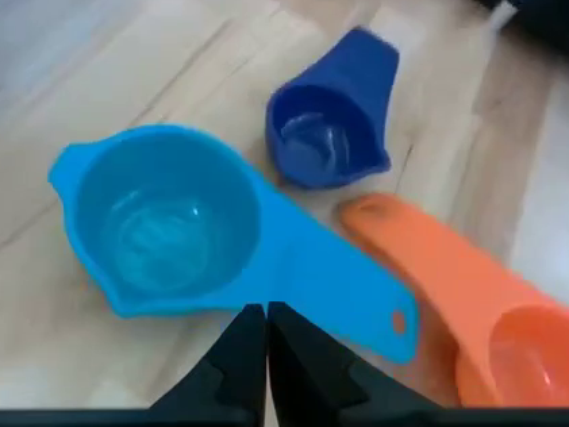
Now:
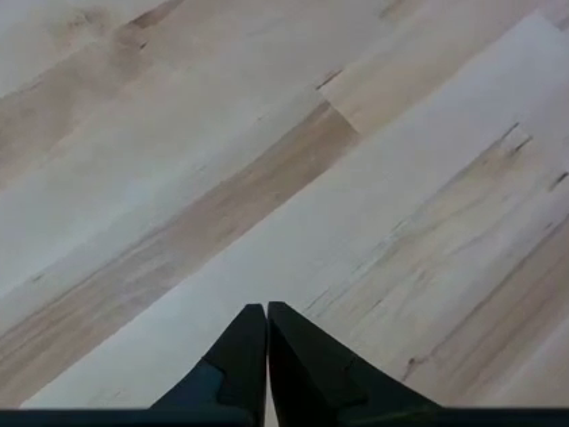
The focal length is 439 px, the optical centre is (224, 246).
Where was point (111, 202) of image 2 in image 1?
out of view
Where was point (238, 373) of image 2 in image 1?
on the gripper
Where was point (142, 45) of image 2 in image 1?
out of view
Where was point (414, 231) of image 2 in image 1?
out of view
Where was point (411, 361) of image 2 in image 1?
out of view
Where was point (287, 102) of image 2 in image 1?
out of view
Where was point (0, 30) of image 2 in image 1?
out of view
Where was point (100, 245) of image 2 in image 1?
out of view
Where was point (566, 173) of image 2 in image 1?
out of view
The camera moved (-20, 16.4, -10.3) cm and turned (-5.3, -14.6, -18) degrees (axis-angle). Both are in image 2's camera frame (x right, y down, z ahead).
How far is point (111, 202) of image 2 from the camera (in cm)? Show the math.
Match in image 1: out of view, so can't triangulate
Depth by eye ≈ 21.1 cm
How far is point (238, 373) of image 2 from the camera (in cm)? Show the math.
Match in image 1: it moves with the camera, so can't triangulate
Depth by eye ≈ 6.9 cm
